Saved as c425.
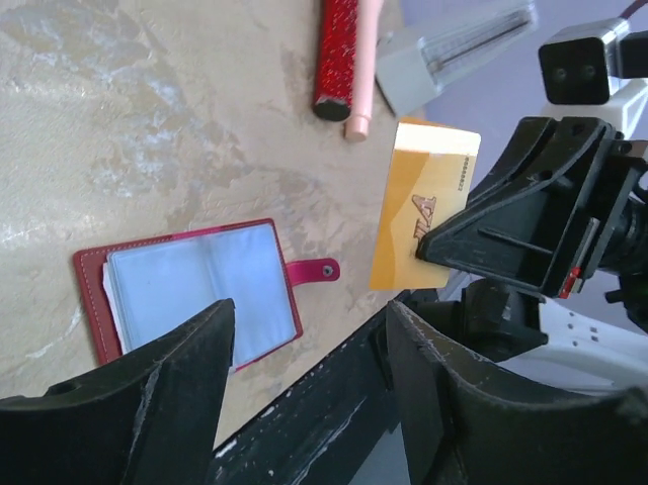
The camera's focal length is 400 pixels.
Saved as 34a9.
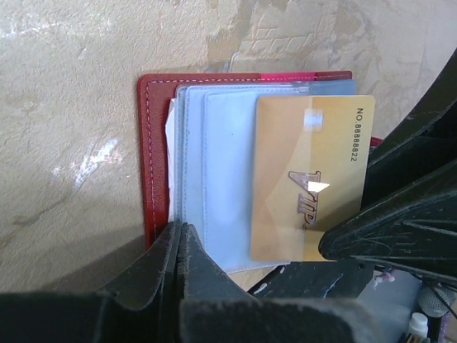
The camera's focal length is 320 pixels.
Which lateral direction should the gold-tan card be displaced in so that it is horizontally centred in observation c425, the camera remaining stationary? left
